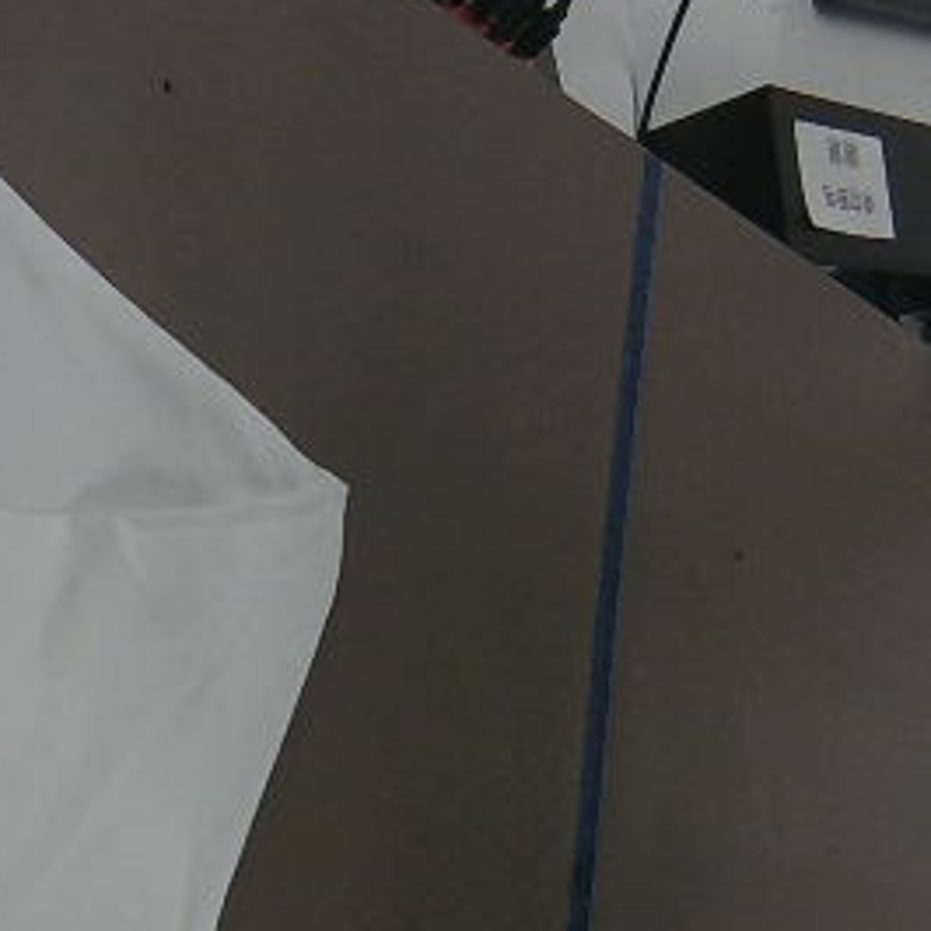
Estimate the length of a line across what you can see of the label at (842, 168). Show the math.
True size ~ 5.3 cm
Edges: (838, 129), (851, 237)
Apparent size = sqrt((851 - 838)**2 + (237 - 129)**2) = 109 px
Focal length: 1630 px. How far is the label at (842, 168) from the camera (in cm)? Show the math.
Depth = focal length * true size / apparent size = 1630 * 5.3 / 109 = 79.3 cm
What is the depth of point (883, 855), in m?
0.672
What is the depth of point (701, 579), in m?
0.605
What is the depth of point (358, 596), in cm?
48.9
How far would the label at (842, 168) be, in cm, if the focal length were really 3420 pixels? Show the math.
Depth = focal length * true size / apparent size = 3420 * 5.3 / 109 = 166.3 cm
